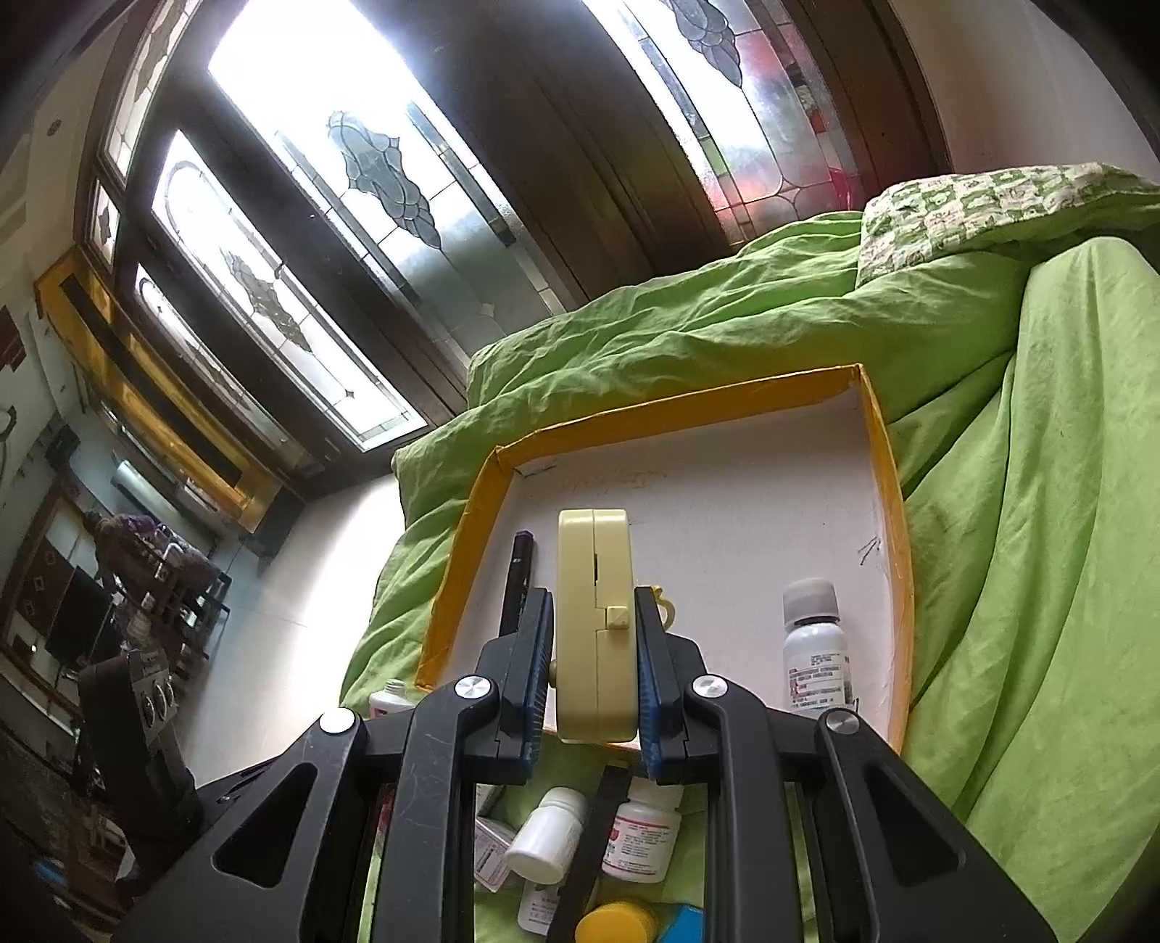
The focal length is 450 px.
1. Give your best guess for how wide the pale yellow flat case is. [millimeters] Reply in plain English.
My estimate is 18 mm.
